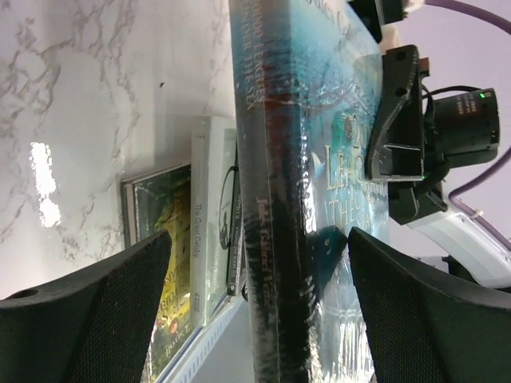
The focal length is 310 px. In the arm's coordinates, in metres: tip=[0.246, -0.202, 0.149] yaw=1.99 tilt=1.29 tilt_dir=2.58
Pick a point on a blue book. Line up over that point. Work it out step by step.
Blue book: at (307, 59)
Where the gripper would land: (43, 199)
Error right in the picture ≈ -0.002 m
Error up in the picture ≈ 0.076 m
Picture right, in the arm's axes = (cos(yaw), sin(yaw)) = (cos(1.99), sin(1.99)) = (-0.407, 0.913)
Picture up, in the arm's axes = (-sin(yaw), cos(yaw)) = (-0.913, -0.407)
Move = error right × picture right + error up × picture up = -0.002 × (-0.407, 0.913) + 0.076 × (-0.913, -0.407) = (-0.069, -0.033) m
Goal = tip + move = (0.246, -0.202) + (-0.069, -0.033) = (0.177, -0.235) m
Distance to move = √((-0.069)² + (-0.033)²) = 0.076 m
Lined up already (within 0.02 m)? 0.076 ≥ 0.02, so no
